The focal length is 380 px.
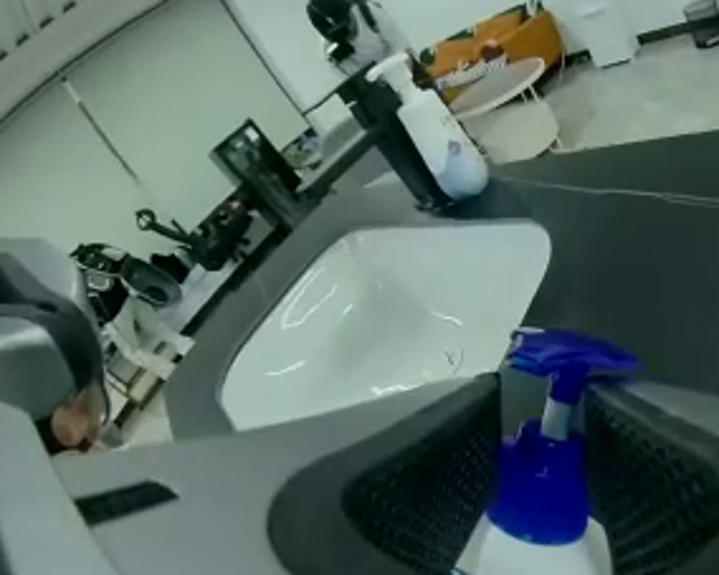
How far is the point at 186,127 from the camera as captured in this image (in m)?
3.669

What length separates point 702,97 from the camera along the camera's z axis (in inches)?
45.08

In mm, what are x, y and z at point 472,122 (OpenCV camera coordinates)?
(637, -1004, 2157)

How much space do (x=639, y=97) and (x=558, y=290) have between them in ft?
6.878

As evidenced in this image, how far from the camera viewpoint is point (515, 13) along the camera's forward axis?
2.332 m

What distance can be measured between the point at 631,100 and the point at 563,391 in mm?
2247

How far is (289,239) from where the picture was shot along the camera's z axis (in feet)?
2.623

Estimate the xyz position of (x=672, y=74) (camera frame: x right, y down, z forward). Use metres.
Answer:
(1.664, -1.169, 1.406)

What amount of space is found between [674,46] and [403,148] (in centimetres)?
259.3

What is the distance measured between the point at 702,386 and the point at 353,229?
0.542 metres

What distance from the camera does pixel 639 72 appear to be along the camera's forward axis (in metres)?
1.658

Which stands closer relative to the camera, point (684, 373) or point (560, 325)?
point (684, 373)

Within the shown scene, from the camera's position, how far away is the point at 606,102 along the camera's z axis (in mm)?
1700

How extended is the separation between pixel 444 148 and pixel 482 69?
2714 mm

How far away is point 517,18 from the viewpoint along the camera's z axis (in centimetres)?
234.0

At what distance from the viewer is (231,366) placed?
23.43 inches

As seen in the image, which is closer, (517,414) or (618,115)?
(517,414)

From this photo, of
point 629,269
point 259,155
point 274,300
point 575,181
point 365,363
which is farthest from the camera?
point 259,155

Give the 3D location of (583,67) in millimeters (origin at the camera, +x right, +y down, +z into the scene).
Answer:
(1579, -1658, 2213)

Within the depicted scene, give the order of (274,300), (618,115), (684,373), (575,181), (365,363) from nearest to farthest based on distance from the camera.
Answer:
(684,373), (575,181), (365,363), (274,300), (618,115)

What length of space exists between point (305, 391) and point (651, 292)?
47.6 centimetres

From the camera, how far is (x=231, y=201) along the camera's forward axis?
3881 millimetres

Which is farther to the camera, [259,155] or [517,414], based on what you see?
[259,155]
